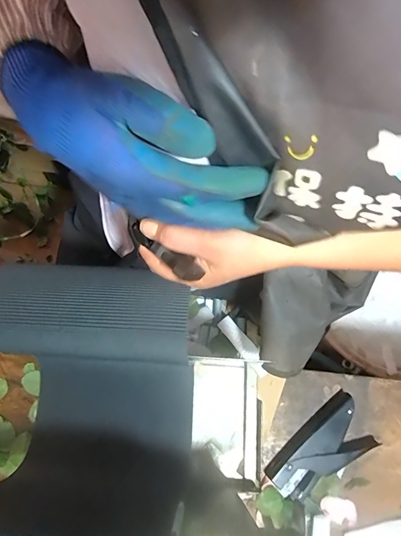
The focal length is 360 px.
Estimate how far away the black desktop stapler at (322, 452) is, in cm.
47.7
